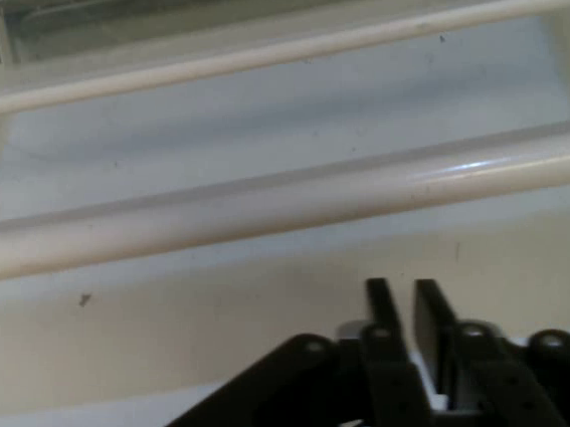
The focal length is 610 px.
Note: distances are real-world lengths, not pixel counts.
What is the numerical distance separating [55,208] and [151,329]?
105 mm

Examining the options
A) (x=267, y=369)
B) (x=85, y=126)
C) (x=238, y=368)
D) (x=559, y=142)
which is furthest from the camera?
(x=85, y=126)

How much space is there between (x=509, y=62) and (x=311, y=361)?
278 mm

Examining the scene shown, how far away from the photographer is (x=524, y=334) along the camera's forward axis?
0.26 m

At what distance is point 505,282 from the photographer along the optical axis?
10.88 inches

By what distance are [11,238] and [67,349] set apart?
12.5 centimetres

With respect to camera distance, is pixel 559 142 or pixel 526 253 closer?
pixel 559 142

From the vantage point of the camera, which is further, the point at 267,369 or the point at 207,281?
the point at 207,281

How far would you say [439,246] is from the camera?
293mm

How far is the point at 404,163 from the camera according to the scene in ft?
0.59

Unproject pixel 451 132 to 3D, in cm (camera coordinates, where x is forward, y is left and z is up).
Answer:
(32.9, -9.0, 4.4)

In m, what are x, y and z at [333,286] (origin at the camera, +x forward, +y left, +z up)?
(0.292, -0.023, -0.035)

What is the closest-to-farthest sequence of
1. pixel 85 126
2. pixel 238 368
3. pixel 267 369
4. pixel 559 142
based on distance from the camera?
pixel 267 369 < pixel 559 142 < pixel 238 368 < pixel 85 126

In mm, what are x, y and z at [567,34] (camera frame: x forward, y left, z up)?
(350, -162, 103)

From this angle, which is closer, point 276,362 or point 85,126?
point 276,362

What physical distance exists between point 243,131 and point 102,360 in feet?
0.49

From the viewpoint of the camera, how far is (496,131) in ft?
1.06

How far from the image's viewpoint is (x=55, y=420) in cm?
28.4

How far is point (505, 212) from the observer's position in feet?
0.97

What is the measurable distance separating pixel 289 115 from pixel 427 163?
0.628 feet

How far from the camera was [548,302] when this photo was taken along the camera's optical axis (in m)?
0.27

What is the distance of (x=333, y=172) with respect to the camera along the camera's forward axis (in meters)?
0.18

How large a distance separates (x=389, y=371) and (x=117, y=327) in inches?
8.54
